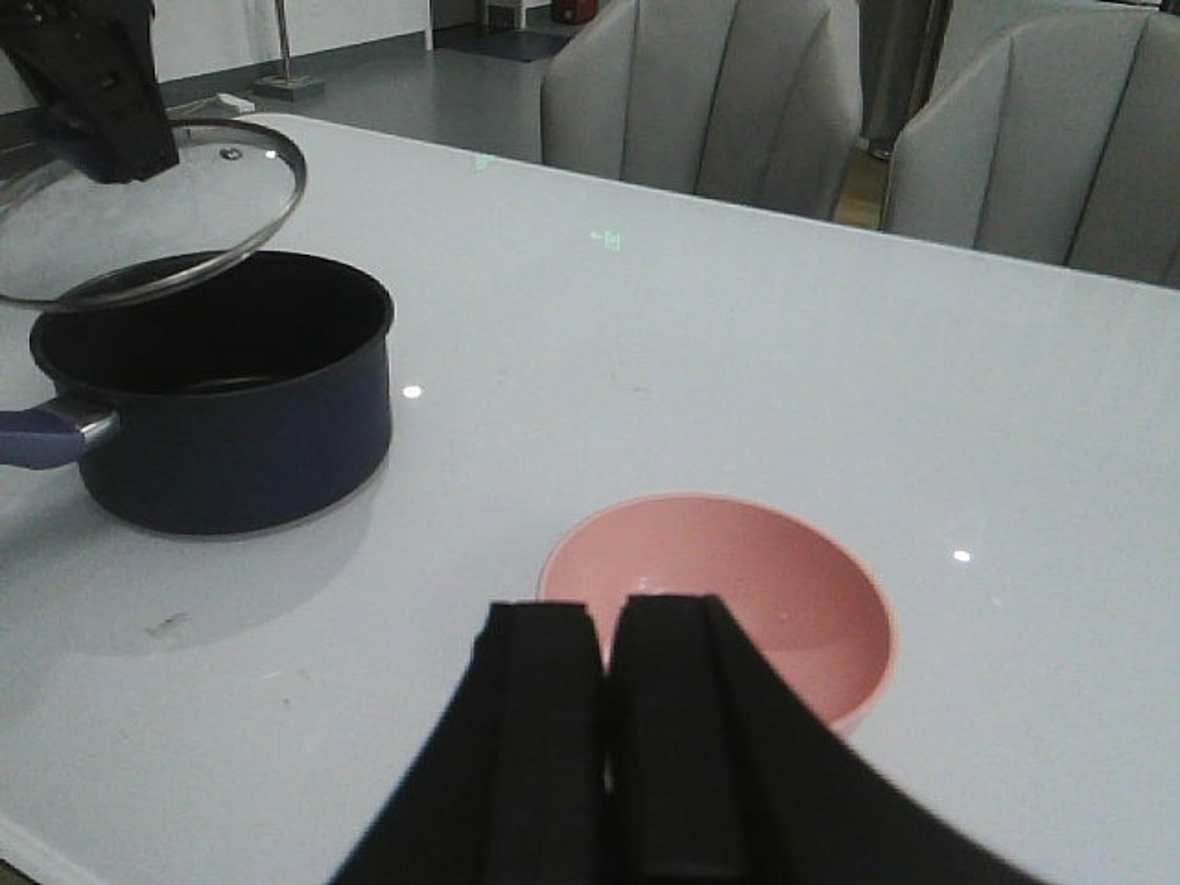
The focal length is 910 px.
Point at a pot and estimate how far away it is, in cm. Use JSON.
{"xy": [218, 406], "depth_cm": 40.5}
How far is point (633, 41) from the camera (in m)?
1.37
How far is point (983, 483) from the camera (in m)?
0.53
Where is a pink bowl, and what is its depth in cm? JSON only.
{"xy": [801, 598], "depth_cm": 39.1}
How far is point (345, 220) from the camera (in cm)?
83.6
